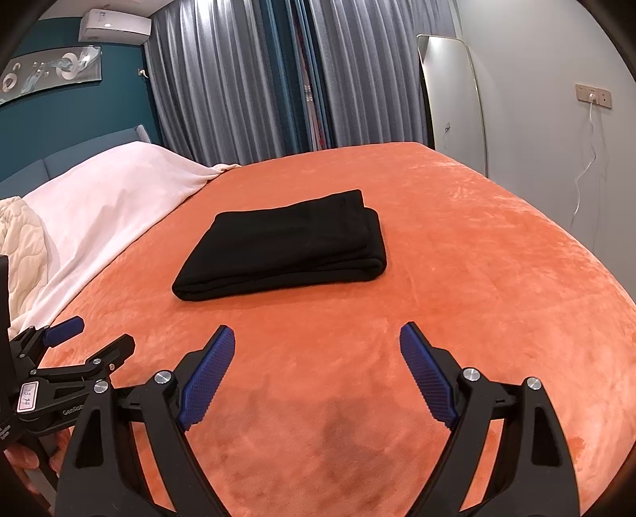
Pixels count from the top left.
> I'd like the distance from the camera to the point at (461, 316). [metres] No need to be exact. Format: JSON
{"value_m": 0.22}
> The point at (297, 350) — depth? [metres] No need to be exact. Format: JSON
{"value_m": 0.23}
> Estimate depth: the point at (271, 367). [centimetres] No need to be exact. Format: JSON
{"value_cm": 21}
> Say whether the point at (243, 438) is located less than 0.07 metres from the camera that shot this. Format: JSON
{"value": false}
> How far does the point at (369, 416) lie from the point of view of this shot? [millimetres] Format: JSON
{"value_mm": 156}
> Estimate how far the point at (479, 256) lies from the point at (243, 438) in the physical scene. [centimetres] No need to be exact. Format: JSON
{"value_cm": 35}
